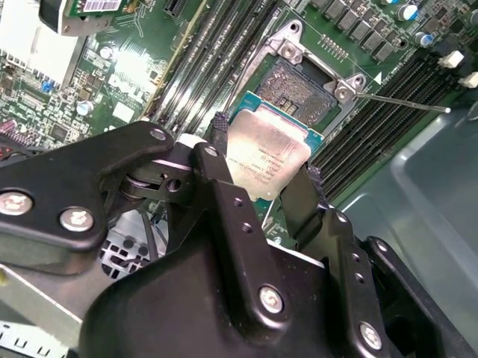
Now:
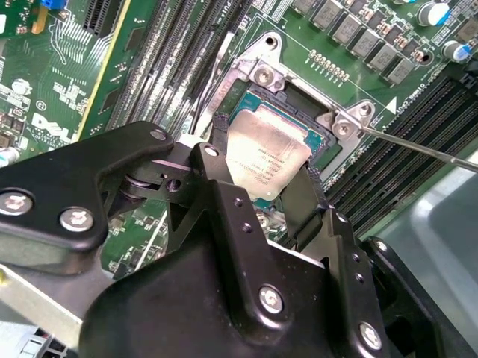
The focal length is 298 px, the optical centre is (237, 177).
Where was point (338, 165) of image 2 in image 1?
[338, 124]
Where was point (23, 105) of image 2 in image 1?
[104, 67]
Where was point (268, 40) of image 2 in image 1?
[292, 26]
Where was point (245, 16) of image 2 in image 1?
[277, 8]
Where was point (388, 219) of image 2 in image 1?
[373, 169]
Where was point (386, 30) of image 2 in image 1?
[375, 22]
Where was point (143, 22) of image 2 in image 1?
[209, 8]
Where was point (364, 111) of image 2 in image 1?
[358, 82]
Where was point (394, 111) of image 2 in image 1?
[380, 82]
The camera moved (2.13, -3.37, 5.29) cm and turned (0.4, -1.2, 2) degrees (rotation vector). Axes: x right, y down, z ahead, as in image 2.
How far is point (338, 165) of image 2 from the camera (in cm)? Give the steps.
In image 1: (338, 124)
Lens distortion: small
Without the rotation = (338, 124) rotated by (-0.4, 1.2, -2) degrees = (343, 122)
Disparity in y = 122 - 165 = -43 px
Pixels from centre = 122 - 177 = -55 px
Depth = (focal length * move down - pixels from centre * move ahead) / disparity = (298 * (-3.37) - (-55) * 5.29) / (-43) = (-1004.26 - (-290.95)) / (-43) = -713.31 / (-43) = 16.6 cm
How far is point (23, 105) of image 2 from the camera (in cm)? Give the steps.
In image 1: (104, 67)
Lens distortion: small
Without the rotation = (104, 67) rotated by (-0.4, 1.2, -2) degrees = (108, 75)
Disparity in x = 108 - 23 = 85 px
Pixels from centre = 108 - 237 = -129 px
Depth = (focal length * move right - pixels from centre * move ahead) / disparity = (298 * 2.13 - (-129) * 5.29) / 85 = (634.74 - (-682.41)) / 85 = 1317.15 / 85 = 15.5 cm
